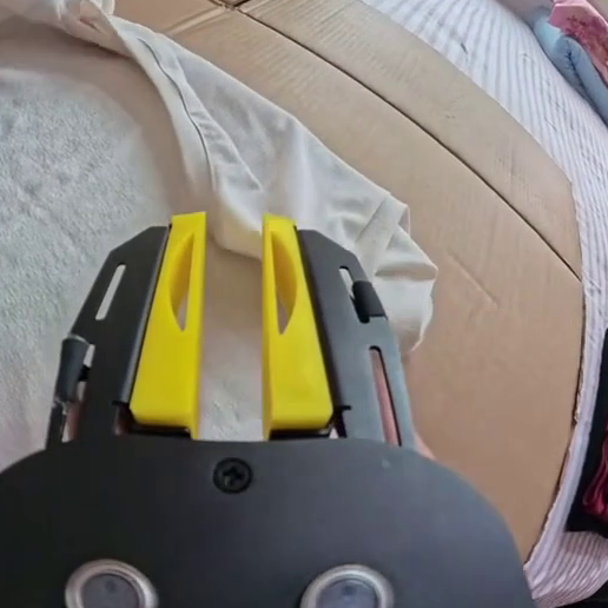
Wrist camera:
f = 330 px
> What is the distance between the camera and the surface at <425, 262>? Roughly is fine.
Looking through the camera, the surface at <425, 262> is about 28 centimeters away.
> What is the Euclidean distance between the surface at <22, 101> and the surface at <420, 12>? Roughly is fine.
The real-world distance between the surface at <22, 101> and the surface at <420, 12> is approximately 88 centimeters.
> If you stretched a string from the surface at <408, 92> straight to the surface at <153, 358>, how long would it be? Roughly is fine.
The surface at <408, 92> and the surface at <153, 358> sit about 47 centimeters from each other.
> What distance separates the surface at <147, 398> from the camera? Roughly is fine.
Measured from the camera, the surface at <147, 398> is 6 centimeters away.
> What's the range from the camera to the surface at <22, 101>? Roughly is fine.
The depth of the surface at <22, 101> is 18 centimeters.
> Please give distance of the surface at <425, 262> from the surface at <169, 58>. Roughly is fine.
Between the surface at <425, 262> and the surface at <169, 58>, the distance is 30 centimeters.
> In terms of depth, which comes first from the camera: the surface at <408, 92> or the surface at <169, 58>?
Between the surface at <408, 92> and the surface at <169, 58>, the one closer to the camera is the surface at <169, 58>.
